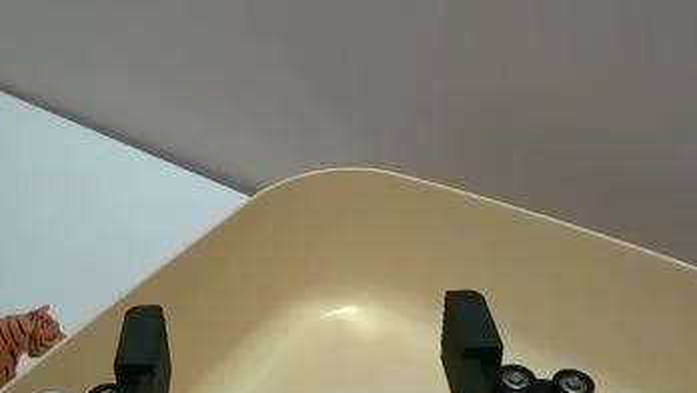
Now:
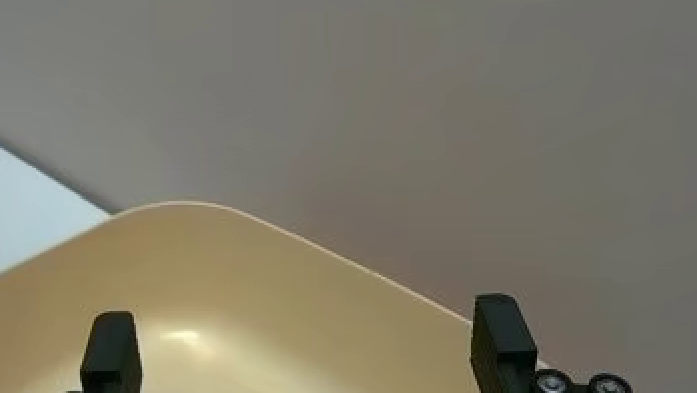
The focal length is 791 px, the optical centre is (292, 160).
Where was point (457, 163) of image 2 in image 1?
[638, 82]
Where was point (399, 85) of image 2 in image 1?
[555, 3]
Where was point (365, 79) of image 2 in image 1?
[512, 2]
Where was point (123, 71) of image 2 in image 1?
[228, 40]
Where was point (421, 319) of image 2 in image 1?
[619, 266]
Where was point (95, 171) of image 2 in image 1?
[213, 150]
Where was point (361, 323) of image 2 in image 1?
[545, 278]
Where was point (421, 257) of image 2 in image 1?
[602, 194]
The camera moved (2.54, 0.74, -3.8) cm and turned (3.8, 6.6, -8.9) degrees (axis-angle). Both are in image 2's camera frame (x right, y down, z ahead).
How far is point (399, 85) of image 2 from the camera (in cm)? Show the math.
In image 1: (555, 3)
Lens distortion: small
Without the rotation = (555, 3) rotated by (-3.8, -6.6, 8.9) degrees = (472, 95)
Shift in x = 472 - 399 = 73 px
Pixels from centre = 472 - 292 = 180 px
Depth = (focal length * move right - pixels from centre * move ahead) / shift = (791 * 2.54 - 180 * (-3.8)) / 73 = (2009.14 - (-684)) / 73 = 2693.14 / 73 = 36.9 cm
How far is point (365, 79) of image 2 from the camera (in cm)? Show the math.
In image 1: (512, 2)
Lens distortion: small
Without the rotation = (512, 2) rotated by (-3.8, -6.6, 8.9) degrees = (432, 87)
Shift in x = 432 - 365 = 67 px
Pixels from centre = 432 - 292 = 140 px
Depth = (focal length * move right - pixels from centre * move ahead) / shift = (791 * 2.54 - 140 * (-3.8)) / 67 = (2009.14 - (-532)) / 67 = 2541.14 / 67 = 37.9 cm
